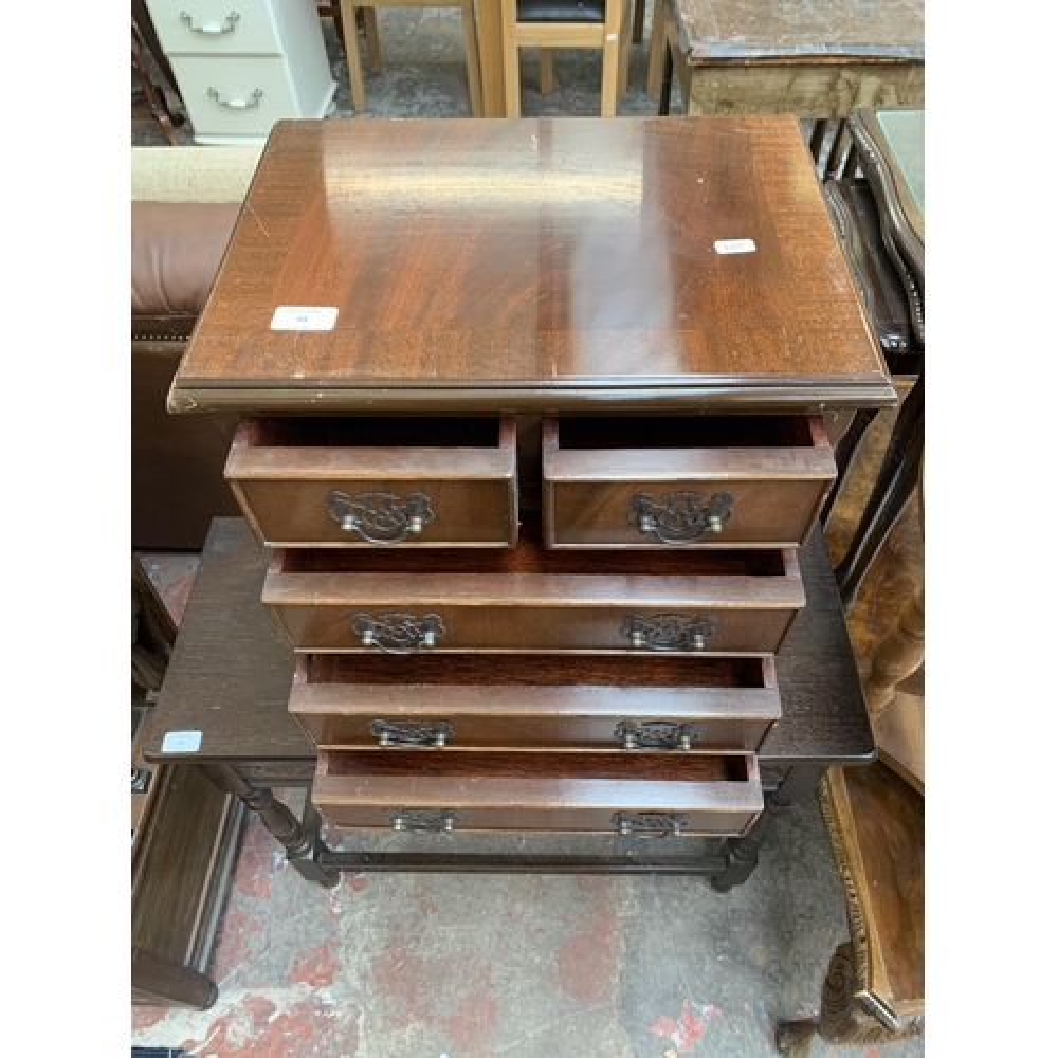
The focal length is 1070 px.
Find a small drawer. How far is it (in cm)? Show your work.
Position in the image: (534, 602)
Edges: (263, 597), (800, 602)
Size in pixels = √((800 − 263)² + (602 − 597)²) = 537 px
Real size ≈ 45.5 cm
Depth = focal length × real size ÷ size in pixels = 1070 × 45.5 ÷ 537 = 90.7 cm
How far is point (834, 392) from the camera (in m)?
0.779
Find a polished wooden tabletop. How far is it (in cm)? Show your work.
Position in the image: (532, 276)
Edges: (221, 276), (843, 269)
Size in pixels = √((843 − 221)² + (276 − 269)²) = 622 px
Real size ≈ 49.6 cm
Depth = focal length × real size ÷ size in pixels = 1070 × 49.6 ÷ 622 = 85.3 cm
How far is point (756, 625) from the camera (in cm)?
90.7
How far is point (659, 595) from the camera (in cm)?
88.3
